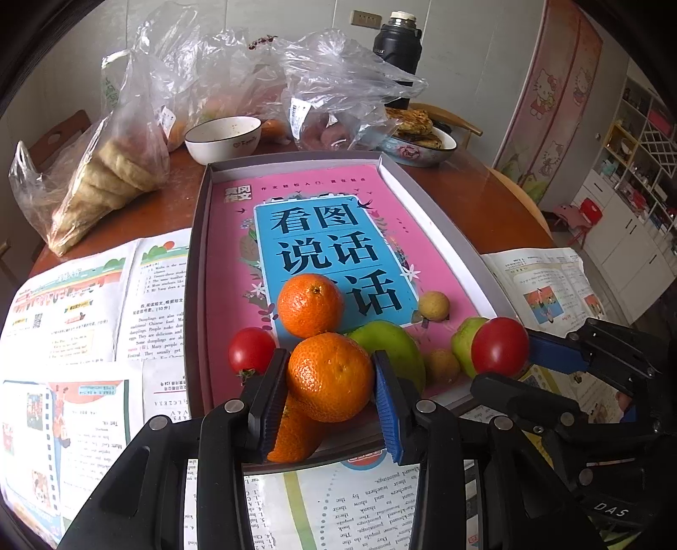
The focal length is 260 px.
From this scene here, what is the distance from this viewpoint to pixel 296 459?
102 mm

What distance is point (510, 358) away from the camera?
9.4 cm

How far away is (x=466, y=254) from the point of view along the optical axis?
8.47 inches

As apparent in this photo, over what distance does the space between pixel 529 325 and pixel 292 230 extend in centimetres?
25.9

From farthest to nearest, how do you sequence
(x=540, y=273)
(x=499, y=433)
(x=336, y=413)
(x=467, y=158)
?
1. (x=467, y=158)
2. (x=540, y=273)
3. (x=336, y=413)
4. (x=499, y=433)

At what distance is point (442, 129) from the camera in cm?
43.9

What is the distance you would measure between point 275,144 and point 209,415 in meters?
0.42

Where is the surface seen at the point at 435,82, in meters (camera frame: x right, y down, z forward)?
(0.471, -0.954, 0.859)

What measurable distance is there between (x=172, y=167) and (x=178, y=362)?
33.4cm

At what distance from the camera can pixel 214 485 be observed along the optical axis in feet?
0.15

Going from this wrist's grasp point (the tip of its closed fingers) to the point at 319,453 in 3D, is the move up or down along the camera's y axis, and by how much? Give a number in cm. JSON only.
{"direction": "down", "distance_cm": 5.1}

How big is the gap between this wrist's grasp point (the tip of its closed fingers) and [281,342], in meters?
0.05

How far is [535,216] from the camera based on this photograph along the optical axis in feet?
1.35

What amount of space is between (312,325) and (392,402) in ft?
0.26

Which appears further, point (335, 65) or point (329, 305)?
point (335, 65)

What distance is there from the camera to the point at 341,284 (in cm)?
20.5

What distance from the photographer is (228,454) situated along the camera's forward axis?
5.6cm

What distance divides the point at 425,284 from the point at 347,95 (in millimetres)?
272

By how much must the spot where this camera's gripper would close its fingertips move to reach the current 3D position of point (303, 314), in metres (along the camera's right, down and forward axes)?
(-0.017, -0.020, 0.017)

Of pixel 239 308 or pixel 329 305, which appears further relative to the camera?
pixel 239 308

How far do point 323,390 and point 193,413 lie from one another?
7.2cm

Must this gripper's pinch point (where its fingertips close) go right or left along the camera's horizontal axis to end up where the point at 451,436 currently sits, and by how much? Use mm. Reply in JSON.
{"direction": "right", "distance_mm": 35}

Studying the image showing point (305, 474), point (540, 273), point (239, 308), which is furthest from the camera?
point (540, 273)

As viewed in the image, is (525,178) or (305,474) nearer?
(305,474)

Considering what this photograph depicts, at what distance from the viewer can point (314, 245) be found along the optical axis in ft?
0.75

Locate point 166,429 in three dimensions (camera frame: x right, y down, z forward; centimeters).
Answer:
(-5.2, 4.4, 6.1)

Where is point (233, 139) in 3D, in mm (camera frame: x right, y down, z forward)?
(-126, -189, 273)
